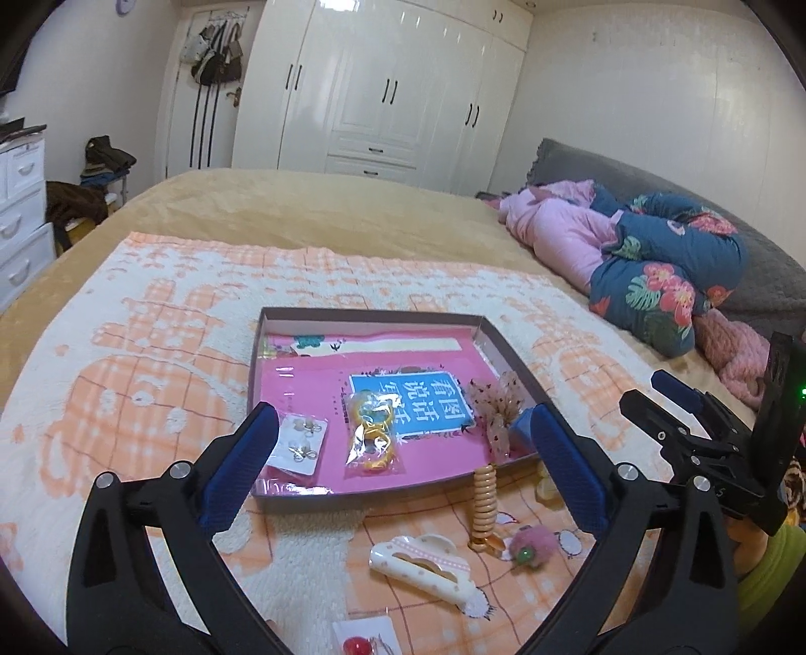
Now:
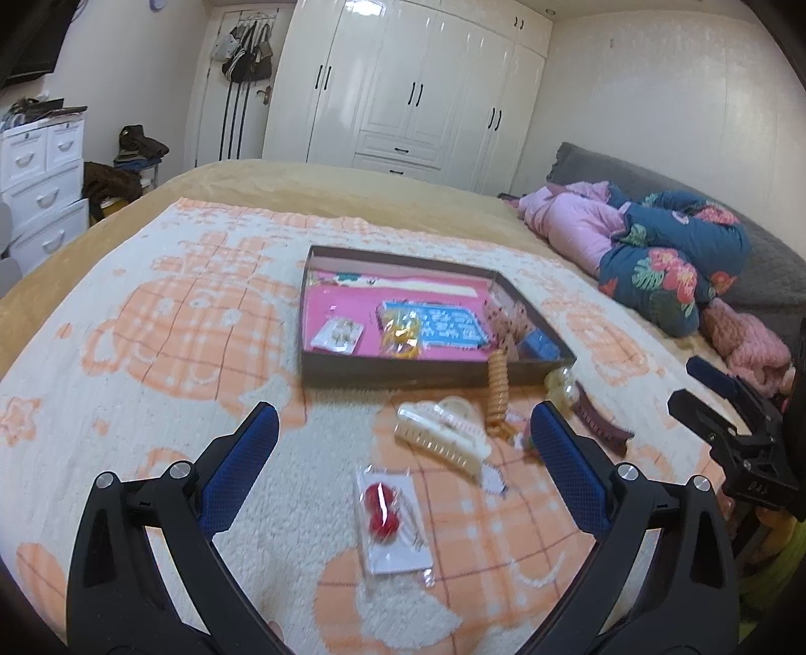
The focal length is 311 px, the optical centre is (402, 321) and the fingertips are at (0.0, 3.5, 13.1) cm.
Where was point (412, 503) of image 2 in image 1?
[392, 646]
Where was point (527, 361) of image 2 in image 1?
[518, 457]
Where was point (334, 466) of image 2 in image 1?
[308, 612]
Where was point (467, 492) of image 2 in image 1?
[449, 621]
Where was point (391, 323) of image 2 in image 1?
[359, 419]
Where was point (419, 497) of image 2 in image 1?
[399, 635]
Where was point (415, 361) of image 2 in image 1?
[388, 490]
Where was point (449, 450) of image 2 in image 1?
[429, 589]
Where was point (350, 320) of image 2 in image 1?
[310, 418]
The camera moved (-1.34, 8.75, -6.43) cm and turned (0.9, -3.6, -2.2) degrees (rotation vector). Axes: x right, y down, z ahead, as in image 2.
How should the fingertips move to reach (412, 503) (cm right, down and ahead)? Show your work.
Match in image 1: (392, 646)
Lens distortion: too large to triangulate
Depth ≈ 17.5 cm
Right of the camera ≈ 0.7 cm
Down from the camera ≈ 11.7 cm
From the fingertips = (right, down, depth) − fingertips = (0.7, 11.7, 17.5) − (0.0, 3.5, 13.1) = (0.7, 8.2, 4.4) cm
Is that point where the fingertips would close? no
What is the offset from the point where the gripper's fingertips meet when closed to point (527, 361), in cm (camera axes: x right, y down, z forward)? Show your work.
Match in image 1: (518, 457)
Lens distortion: too large to triangulate
Depth ≈ 29.1 cm
Right of the camera ≈ 12.5 cm
Down from the camera ≈ 4.0 cm
From the fingertips = (right, down, depth) − fingertips = (12.5, 4.0, 29.1) − (0.0, 3.5, 13.1) = (12.5, 0.5, 16.0) cm
Is that point where the fingertips would close? no
